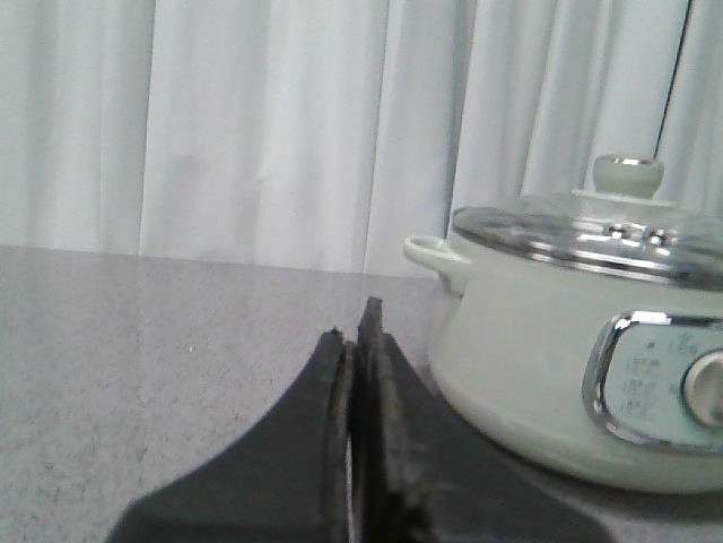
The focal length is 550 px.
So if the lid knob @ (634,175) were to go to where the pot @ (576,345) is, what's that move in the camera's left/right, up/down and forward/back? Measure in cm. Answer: 7 cm left / 10 cm down / 7 cm back
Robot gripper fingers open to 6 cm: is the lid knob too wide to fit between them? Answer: nope
